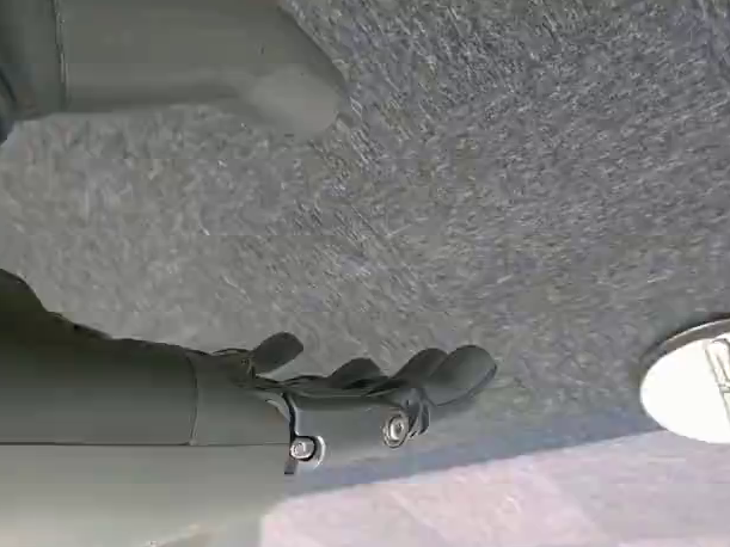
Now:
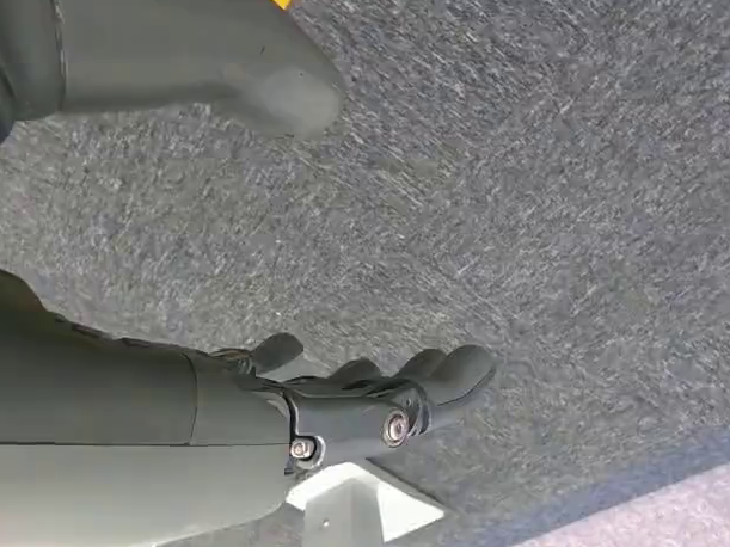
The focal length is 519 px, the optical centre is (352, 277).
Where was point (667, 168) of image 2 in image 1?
[595, 188]
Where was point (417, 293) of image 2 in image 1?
[345, 244]
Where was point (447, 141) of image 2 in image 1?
[407, 109]
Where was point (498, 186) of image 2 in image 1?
[444, 165]
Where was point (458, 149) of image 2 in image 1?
[415, 119]
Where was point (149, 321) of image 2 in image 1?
[71, 209]
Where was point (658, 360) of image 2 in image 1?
[542, 351]
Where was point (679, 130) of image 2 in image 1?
[614, 157]
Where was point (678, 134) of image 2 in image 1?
[613, 160]
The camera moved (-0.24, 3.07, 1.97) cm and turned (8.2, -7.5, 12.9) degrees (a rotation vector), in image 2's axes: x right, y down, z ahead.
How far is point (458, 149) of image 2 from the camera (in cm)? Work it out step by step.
Same point in image 1: (415, 119)
Lens distortion: small
With the camera's turn undone = (415, 119) rotated by (-8.2, 7.5, -12.9) degrees = (453, 177)
Disparity in y = 177 - 149 = 28 px
Pixels from centre = 177 - 277 = -100 px
Depth = (focal length · move down - pixels from centre · move ahead) / disparity = (519 · 3.07 - (-100) · 1.97) / 28 = (1593.33 - (-197)) / 28 = 1790.33 / 28 = 63.9 cm
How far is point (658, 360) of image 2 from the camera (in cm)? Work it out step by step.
Same point in image 1: (542, 351)
Lens distortion: small
With the camera's turn undone = (542, 351) rotated by (-8.2, 7.5, -12.9) degrees = (651, 378)
Disparity in y = 378 - 360 = 18 px
Pixels from centre = 378 - 277 = 101 px
Depth = (focal length · move down - pixels from centre · move ahead) / disparity = (519 · 3.07 - 101 · 1.97) / 18 = (1593.33 - 198.97) / 18 = 1394.36 / 18 = 77.5 cm
